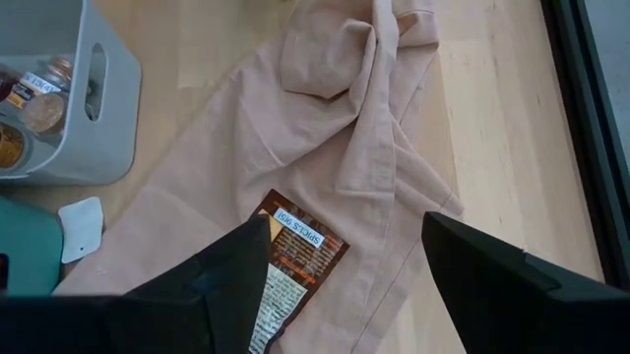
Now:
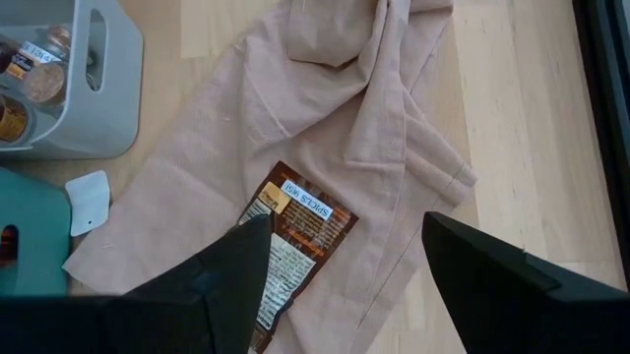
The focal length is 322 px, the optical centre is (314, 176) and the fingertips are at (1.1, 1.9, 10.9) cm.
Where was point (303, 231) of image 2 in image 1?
[295, 258]
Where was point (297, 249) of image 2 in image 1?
[289, 276]
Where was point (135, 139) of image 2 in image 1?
[130, 166]
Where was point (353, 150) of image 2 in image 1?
[345, 179]
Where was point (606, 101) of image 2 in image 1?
[584, 132]
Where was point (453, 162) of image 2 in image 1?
[441, 191]
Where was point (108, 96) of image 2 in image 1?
[106, 126]
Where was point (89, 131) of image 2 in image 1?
[85, 159]
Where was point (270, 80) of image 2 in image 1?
[264, 110]
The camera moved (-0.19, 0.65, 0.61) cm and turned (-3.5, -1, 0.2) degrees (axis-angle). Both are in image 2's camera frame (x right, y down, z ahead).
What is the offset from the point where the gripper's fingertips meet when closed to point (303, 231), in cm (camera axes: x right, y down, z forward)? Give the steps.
Match in image 1: (295, 258)
Lens distortion: small
With the camera's turn undone = (295, 258) rotated by (3.5, 1, -0.2) degrees = (301, 237)
Disparity in y = 237 - 231 = 6 px, too small to triangulate
Depth by eye ≈ 23.8 cm
Right of the camera = (x - centre x) · depth / focal length = (303 - 314) · 23.8 / 322 = -0.8 cm
Down from the camera = (y - centre y) · depth / focal length = (231 - 176) · 23.8 / 322 = 4.1 cm
From the fingertips = (right, down, depth) - fingertips = (-0.8, 4.1, 23.8) - (1.1, 1.9, 10.9) = (-1.9, 2.2, 12.9) cm
Would closing now pinch that exact spot? no
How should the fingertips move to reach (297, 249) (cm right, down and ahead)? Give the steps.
Match in image 1: (289, 276)
Lens distortion: small
With the camera's turn undone = (289, 276) rotated by (3.5, 1, -0.2) degrees = (295, 255)
Disparity in y = 255 - 249 = 6 px, too small to triangulate
Depth by eye ≈ 23.8 cm
Right of the camera = (x - centre x) · depth / focal length = (297 - 314) · 23.8 / 322 = -1.3 cm
Down from the camera = (y - centre y) · depth / focal length = (249 - 176) · 23.8 / 322 = 5.4 cm
From the fingertips = (right, down, depth) - fingertips = (-1.3, 5.4, 23.8) - (1.1, 1.9, 10.9) = (-2.4, 3.5, 12.9) cm
Would closing now pinch that exact spot? no
